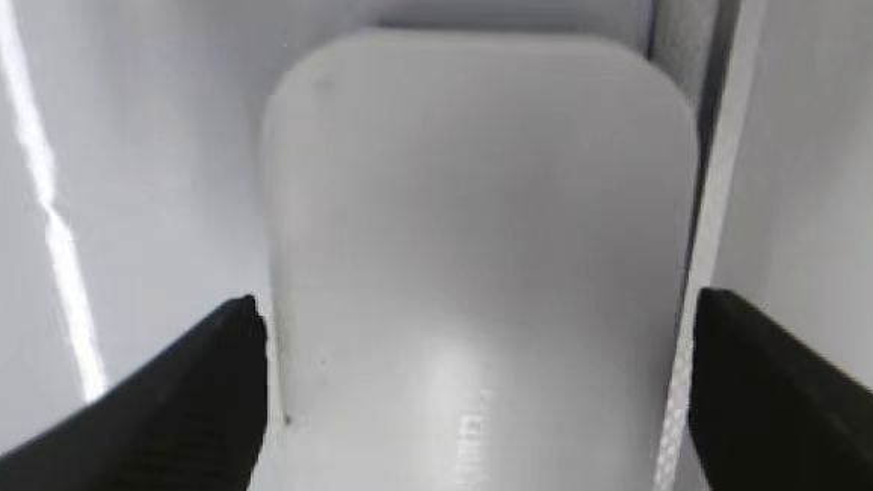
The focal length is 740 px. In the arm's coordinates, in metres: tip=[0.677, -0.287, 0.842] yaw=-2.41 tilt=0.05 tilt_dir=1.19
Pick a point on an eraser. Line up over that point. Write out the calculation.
Eraser: pixel (481, 203)
Spot straight below the gripper: (476, 344)
Error right in the picture ≈ 0.001 m
Error up in the picture ≈ 0.025 m
Picture right, in the arm's axes = (cos(yaw), sin(yaw)) = (cos(-2.41), sin(-2.41)) = (-0.744, -0.668)
Picture up, in the arm's axes = (-sin(yaw), cos(yaw)) = (0.668, -0.744)
Move = error right * picture right + error up * picture up = 0.001 * (-0.744, -0.668) + 0.025 * (0.668, -0.744) = (0.016, -0.019) m
New position = tip + move = (0.677, -0.287) + (0.016, -0.019) = (0.693, -0.306) m
Distance to move = sqrt(0.016^2 + (-0.019)^2) = 0.025 m
Lined up before the move (within 0.02 m)? 0.025 >= 0.02, so no
